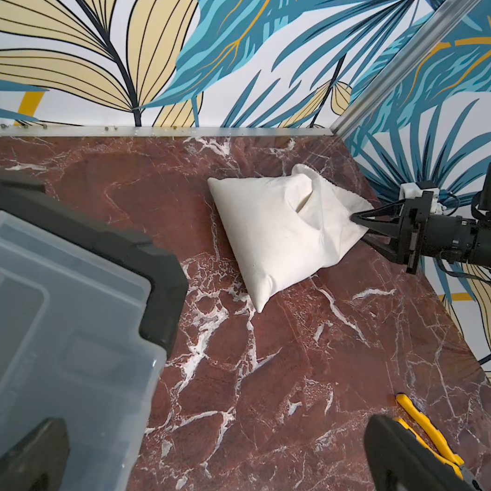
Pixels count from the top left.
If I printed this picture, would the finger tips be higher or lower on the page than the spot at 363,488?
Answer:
higher
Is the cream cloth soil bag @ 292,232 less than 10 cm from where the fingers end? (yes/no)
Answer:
no
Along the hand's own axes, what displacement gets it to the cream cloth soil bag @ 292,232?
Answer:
right: 9.5 cm, down: 6.8 cm, forward: 29.4 cm
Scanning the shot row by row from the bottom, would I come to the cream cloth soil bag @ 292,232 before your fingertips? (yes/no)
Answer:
no
